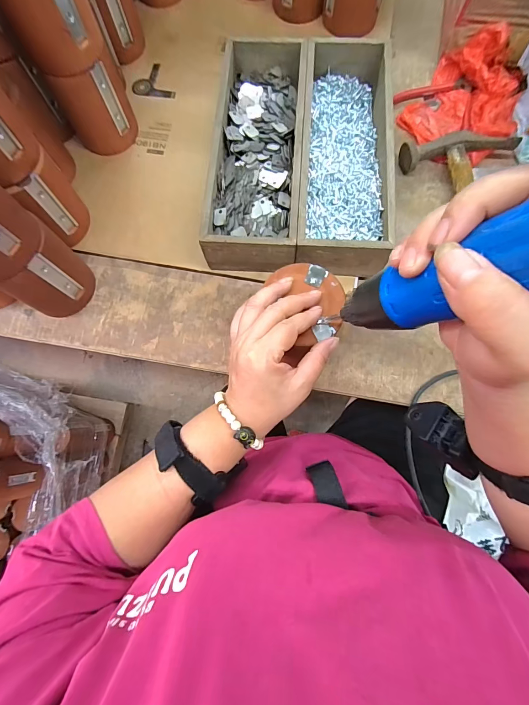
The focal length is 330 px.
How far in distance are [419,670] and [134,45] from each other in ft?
2.292

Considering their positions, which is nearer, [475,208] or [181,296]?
[475,208]

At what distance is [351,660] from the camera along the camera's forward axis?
0.146 meters

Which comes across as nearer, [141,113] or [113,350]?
[113,350]

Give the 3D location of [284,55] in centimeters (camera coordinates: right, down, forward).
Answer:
(2.5, -37.0, 41.4)

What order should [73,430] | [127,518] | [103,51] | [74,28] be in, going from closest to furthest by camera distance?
[127,518] < [74,28] < [103,51] < [73,430]

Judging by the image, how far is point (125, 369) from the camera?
1.088 metres

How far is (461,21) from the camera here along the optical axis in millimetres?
422

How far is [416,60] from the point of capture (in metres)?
0.483

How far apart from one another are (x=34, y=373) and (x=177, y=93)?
3.262 ft

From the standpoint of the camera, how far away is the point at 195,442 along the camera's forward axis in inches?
10.88

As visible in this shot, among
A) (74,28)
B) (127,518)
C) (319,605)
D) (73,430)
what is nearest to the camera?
(319,605)

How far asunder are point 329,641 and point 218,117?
0.468 metres

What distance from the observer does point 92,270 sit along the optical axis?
424 mm

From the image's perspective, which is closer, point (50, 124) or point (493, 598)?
point (493, 598)

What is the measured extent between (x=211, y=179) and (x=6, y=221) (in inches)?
7.64

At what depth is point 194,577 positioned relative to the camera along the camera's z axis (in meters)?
0.186

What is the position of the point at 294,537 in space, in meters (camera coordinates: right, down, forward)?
(0.019, 0.116, 0.208)

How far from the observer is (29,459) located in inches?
27.04

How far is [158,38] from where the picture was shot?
490 millimetres

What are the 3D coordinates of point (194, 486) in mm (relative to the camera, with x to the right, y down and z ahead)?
(-58, 111, 275)

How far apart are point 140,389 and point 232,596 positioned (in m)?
0.976

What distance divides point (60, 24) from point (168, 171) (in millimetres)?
157
